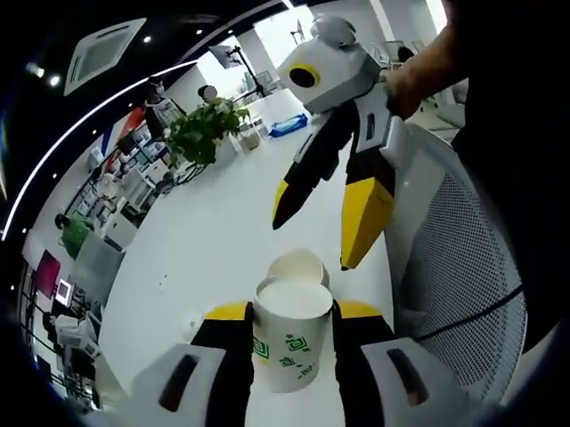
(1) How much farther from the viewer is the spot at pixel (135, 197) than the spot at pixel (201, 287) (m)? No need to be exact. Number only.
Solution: 1.75
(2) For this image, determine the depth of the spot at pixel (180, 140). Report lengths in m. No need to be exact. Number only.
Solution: 0.62
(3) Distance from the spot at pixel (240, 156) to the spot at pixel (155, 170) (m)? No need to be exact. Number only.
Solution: 2.60
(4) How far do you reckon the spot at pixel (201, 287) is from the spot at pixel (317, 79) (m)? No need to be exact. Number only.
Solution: 0.45
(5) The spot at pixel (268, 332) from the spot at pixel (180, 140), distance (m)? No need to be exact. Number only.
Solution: 0.76
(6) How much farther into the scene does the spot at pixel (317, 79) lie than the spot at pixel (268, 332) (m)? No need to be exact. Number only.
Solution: 0.03
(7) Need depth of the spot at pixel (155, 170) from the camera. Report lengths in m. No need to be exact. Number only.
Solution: 2.45
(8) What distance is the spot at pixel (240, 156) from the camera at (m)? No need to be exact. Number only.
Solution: 0.80
